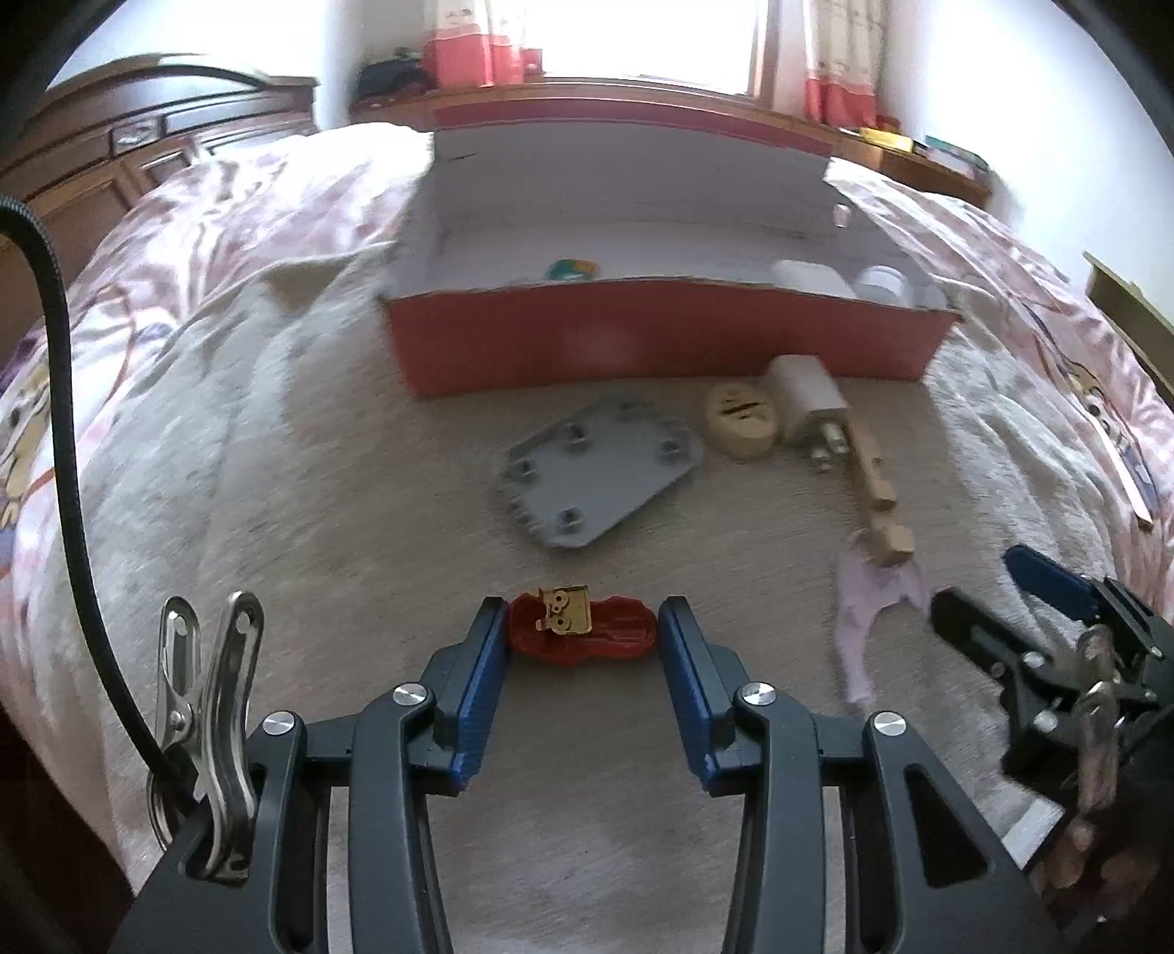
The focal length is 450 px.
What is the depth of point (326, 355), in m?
0.188
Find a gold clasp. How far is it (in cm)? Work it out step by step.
Pixel: (583, 630)
Edge pixels: (563, 587), (564, 635)
Apparent span = sqrt((564 - 563)**2 + (635 - 587)**2) = 48 px
Physical span ~ 1.2 cm
Distance from the camera = focal length * physical span / apparent span = 450 * 1.2 / 48 = 11.2 cm
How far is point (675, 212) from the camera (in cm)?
26.9
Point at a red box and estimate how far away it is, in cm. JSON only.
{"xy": [660, 349], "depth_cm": 16.8}
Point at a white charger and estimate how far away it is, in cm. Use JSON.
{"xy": [807, 393], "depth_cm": 15.3}
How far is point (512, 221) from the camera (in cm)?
25.9
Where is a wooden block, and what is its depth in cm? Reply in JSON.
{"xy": [877, 492], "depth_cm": 14.0}
